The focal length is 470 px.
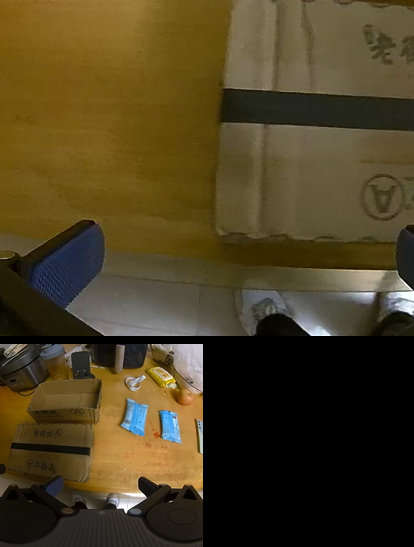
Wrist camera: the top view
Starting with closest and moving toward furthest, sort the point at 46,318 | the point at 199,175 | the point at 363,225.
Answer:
the point at 46,318
the point at 363,225
the point at 199,175

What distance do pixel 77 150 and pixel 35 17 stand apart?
0.397 ft

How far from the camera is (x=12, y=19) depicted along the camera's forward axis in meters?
0.358

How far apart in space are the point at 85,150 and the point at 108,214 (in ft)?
0.168

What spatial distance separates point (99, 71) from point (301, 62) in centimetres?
17.6

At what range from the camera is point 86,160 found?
0.337 metres

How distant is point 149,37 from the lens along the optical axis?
33.9 centimetres

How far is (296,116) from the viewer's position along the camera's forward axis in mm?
221

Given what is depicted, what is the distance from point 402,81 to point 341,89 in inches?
1.27

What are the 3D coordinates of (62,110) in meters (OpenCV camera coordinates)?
(-0.113, -0.042, 0.343)

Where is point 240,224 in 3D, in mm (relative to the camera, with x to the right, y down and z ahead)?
(16, 27, 221)

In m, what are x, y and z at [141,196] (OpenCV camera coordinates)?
(-0.047, 0.021, 0.330)

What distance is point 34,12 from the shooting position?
0.355 m

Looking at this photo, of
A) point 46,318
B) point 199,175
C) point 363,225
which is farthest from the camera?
point 199,175

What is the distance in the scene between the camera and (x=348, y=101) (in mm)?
218

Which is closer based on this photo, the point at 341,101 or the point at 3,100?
the point at 341,101

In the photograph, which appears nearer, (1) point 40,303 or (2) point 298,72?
(1) point 40,303

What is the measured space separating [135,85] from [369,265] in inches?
8.36

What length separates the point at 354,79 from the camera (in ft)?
0.718

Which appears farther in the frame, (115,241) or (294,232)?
(115,241)

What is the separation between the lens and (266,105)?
0.224 metres

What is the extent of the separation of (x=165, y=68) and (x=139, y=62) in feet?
0.069

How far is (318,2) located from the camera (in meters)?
0.225
